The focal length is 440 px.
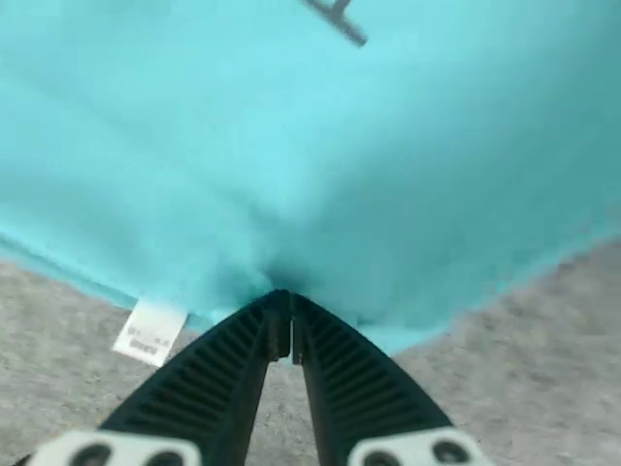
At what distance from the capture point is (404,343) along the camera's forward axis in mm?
159

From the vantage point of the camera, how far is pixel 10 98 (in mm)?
120

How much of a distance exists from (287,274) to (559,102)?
93mm

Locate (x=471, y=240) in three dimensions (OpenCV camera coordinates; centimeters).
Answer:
(4.8, 0.2, 14.1)

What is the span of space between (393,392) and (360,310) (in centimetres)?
5.8

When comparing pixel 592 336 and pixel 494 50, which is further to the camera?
pixel 592 336

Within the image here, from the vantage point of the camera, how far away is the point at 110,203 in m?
0.14

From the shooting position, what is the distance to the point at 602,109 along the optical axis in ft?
0.38

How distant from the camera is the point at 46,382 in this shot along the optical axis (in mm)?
189

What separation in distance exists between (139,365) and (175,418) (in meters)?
0.11

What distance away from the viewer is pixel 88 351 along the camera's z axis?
0.581 feet

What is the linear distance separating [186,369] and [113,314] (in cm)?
8.5

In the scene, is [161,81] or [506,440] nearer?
[161,81]

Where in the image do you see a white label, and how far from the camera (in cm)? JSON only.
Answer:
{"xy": [148, 331], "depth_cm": 16.9}

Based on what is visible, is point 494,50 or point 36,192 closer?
point 494,50

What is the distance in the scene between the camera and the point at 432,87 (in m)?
0.12

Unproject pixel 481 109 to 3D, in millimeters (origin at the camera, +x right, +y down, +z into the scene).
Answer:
(44, -34, 119)

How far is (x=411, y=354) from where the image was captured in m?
0.17

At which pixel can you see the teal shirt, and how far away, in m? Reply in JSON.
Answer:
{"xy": [388, 156], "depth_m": 0.123}
